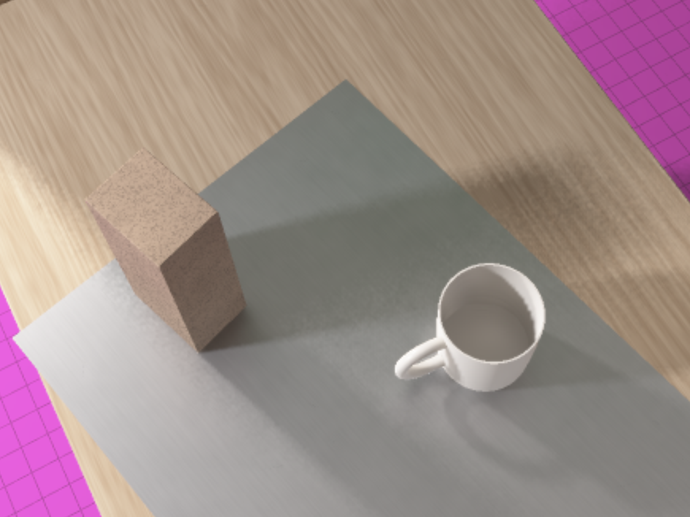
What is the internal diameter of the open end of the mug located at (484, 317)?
75 millimetres
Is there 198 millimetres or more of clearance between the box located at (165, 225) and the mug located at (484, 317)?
no
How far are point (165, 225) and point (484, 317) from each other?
285 millimetres
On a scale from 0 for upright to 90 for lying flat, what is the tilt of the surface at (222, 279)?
0 degrees
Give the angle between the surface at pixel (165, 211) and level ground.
0 degrees
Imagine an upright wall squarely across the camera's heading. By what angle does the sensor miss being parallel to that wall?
67 degrees
